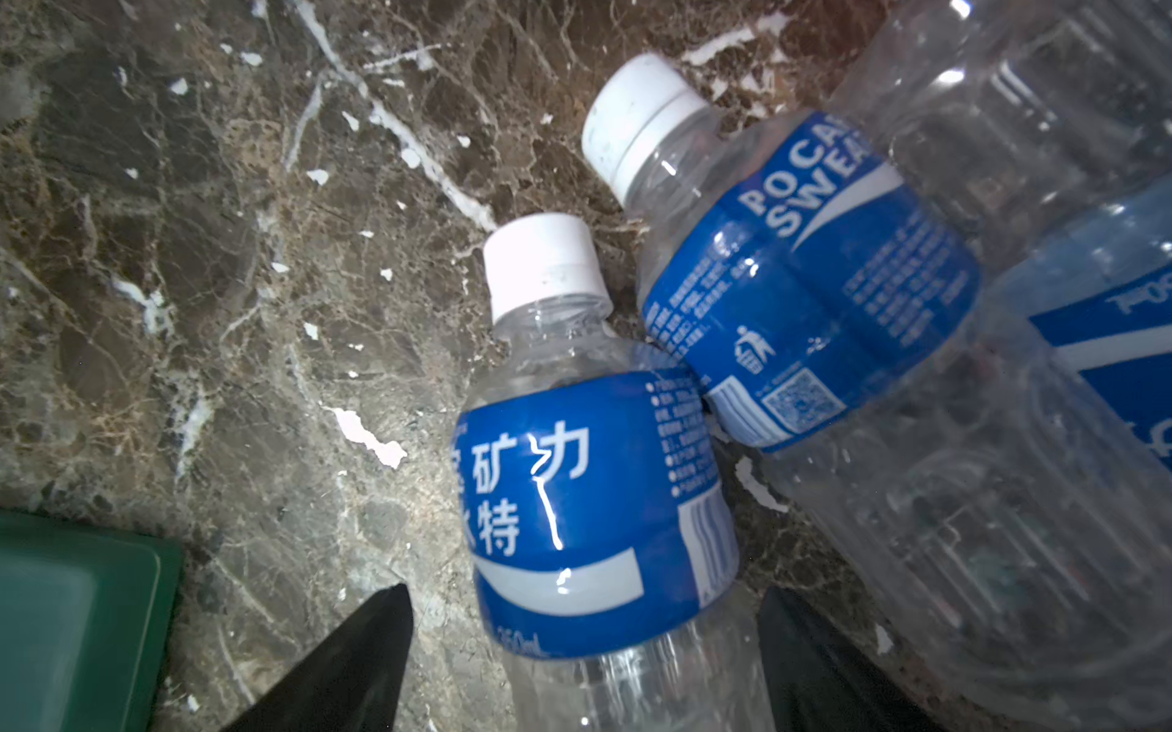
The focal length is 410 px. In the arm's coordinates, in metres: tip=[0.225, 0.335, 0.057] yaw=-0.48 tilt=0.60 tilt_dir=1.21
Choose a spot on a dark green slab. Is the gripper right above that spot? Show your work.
Dark green slab: pixel (99, 588)
Spot straight below the gripper: (576, 613)
Error right in the image ≈ -0.147 m
Error up in the image ≈ -0.004 m
Image right, in the arm's axes = (cos(yaw), sin(yaw)) = (cos(-0.48), sin(-0.48)) = (0.887, -0.462)
Image up, in the arm's axes = (-sin(yaw), cos(yaw)) = (0.462, 0.887)
Move = error right × image right + error up × image up = -0.147 × (0.887, -0.462) + (-0.004) × (0.462, 0.887) = (-0.132, 0.064) m
Goal = tip + move = (0.225, 0.335) + (-0.132, 0.064) = (0.093, 0.399) m
Distance to move = √((-0.132)² + 0.064²) = 0.147 m
Lined up (within 0.02 m)? 0.147 ≥ 0.02, so no
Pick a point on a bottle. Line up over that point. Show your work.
Bottle: pixel (596, 512)
Spot straight below the gripper: (576, 613)
Error right in the image ≈ 0.006 m
Error up in the image ≈ 0.025 m
Image right, in the arm's axes = (cos(yaw), sin(yaw)) = (cos(-0.48), sin(-0.48)) = (0.887, -0.462)
Image up, in the arm's axes = (-sin(yaw), cos(yaw)) = (0.462, 0.887)
Move = error right × image right + error up × image up = 0.006 × (0.887, -0.462) + 0.025 × (0.462, 0.887) = (0.017, 0.019) m
Goal = tip + move = (0.225, 0.335) + (0.017, 0.019) = (0.242, 0.354) m
Distance to move = √(0.017² + 0.019²) = 0.025 m
Lined up to begin with (within 0.02 m)? 0.025 ≥ 0.02, so no
